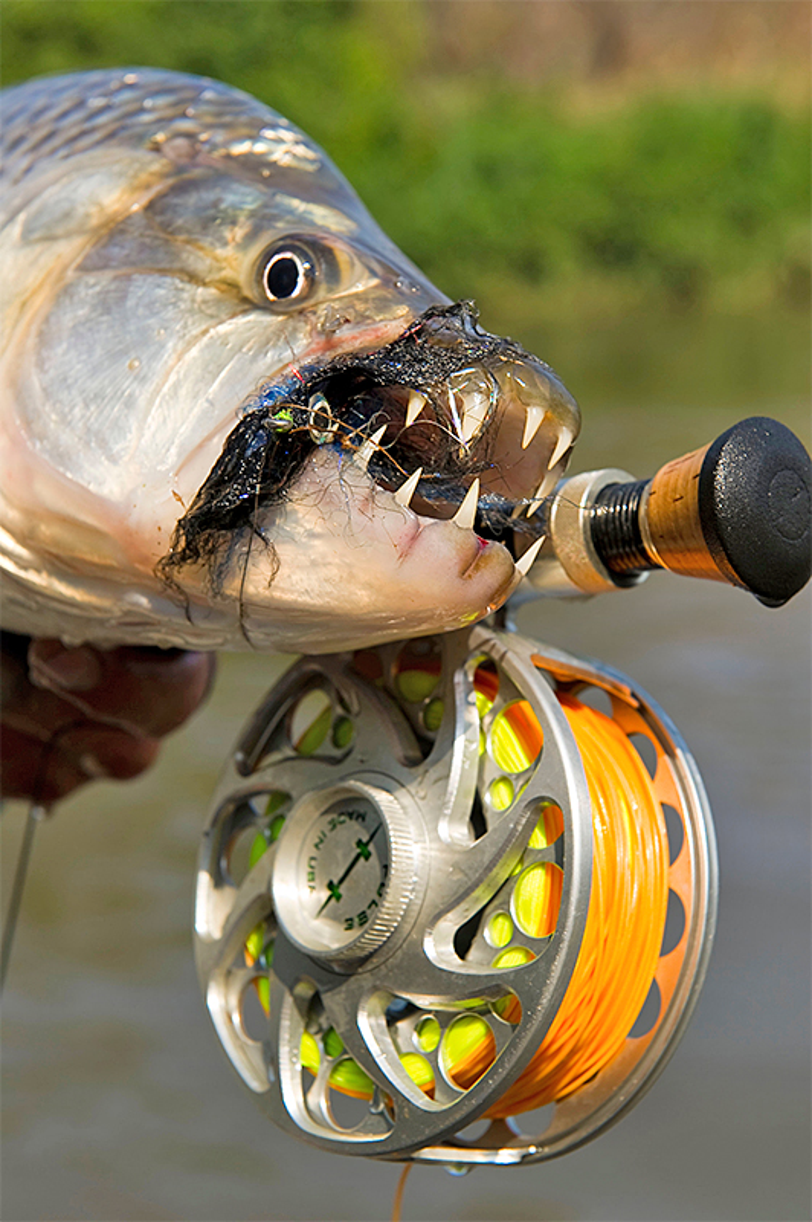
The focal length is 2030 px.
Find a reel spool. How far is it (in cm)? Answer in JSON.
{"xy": [447, 900], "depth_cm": 37.3}
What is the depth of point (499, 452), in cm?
35.5
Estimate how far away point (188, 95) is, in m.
0.42
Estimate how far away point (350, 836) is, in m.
0.39
